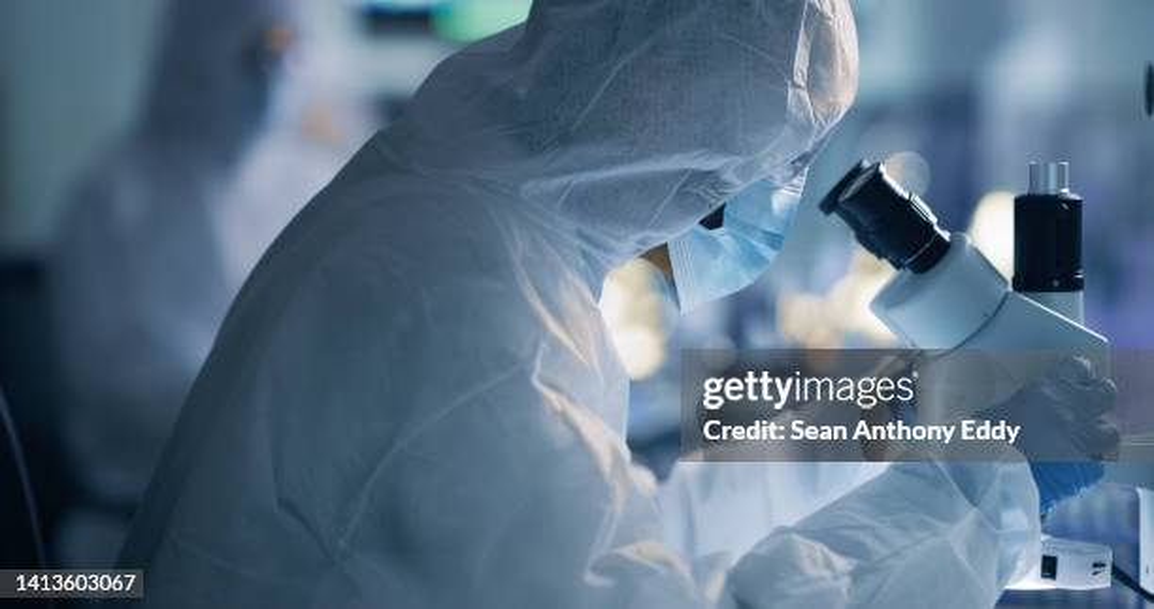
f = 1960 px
I want to know how far the microscope is from the camera.
Answer:
112cm
I want to know how far the blue face mask at (734,244) is from the camera.
Answer:
122cm
I want to know how far the microscope eyepiece at (887,217) is from the camera.
Answer:
113cm
I want to know how far point (1022,347) is from the camera.
Answer:
112cm
I want to know how far point (794,393) is from the camera.
Answer:
122cm
I want to know how far point (485,496) is from the camera.
Answer:
97cm
please estimate depth for point (206,489)
Answer:
103cm
Next, the distance between the blue face mask at (734,244) and the microscope at (983,312).
Answer:
17cm
